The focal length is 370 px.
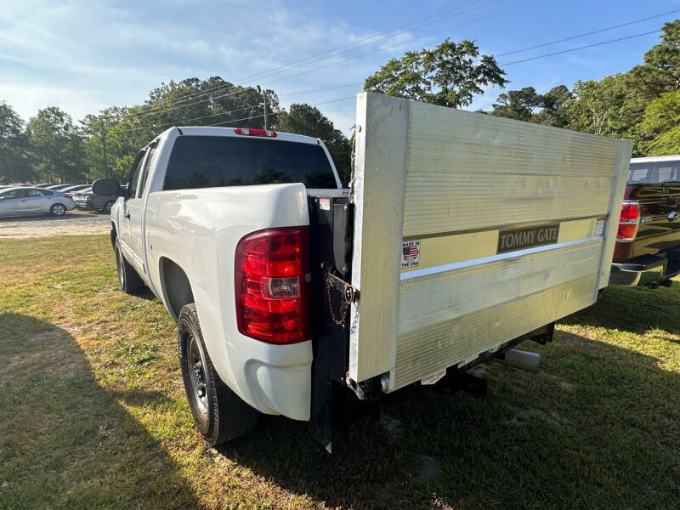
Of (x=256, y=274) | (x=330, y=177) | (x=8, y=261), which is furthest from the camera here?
(x=8, y=261)

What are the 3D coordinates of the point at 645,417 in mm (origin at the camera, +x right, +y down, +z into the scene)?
(2235, 1191, 2719)

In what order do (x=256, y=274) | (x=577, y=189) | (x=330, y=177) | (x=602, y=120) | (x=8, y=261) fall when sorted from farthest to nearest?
(x=602, y=120) → (x=8, y=261) → (x=330, y=177) → (x=577, y=189) → (x=256, y=274)

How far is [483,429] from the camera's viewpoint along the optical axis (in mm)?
2600

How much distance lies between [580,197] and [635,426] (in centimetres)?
169

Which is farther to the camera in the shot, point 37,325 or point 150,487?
point 37,325

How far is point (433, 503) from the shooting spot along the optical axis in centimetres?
200

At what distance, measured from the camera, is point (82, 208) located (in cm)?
2247

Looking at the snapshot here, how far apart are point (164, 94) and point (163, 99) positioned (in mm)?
6113

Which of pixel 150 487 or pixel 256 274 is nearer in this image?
pixel 256 274

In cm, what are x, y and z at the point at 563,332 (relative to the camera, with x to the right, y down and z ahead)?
(261, 91, 433)

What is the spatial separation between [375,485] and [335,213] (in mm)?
1619

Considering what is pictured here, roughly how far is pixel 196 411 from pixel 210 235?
139 centimetres

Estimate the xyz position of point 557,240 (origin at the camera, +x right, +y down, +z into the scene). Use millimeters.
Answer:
(1382, -95, 2365)

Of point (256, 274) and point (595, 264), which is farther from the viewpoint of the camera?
point (595, 264)

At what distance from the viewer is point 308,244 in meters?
1.60

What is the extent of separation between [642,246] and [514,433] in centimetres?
290

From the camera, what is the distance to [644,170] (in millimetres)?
9375

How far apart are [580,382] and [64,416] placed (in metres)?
4.15

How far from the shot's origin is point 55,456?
233cm

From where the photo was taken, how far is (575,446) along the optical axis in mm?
2422

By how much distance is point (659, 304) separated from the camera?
5340 millimetres

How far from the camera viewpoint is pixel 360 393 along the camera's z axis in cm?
154
